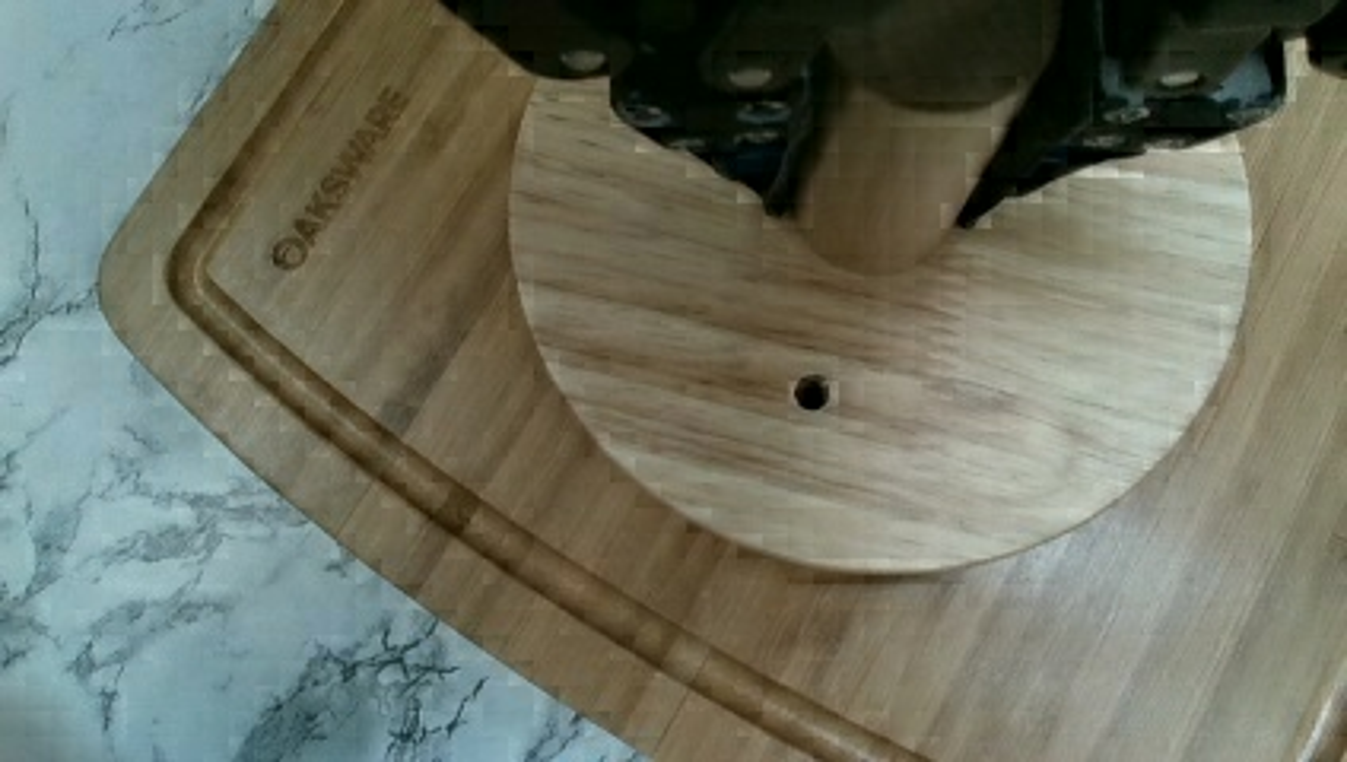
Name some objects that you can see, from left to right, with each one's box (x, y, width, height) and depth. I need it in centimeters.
- wooden cutting board: [102, 0, 1245, 759]; 22.3 cm
- round wooden disc: [511, 83, 741, 489]; 18.0 cm

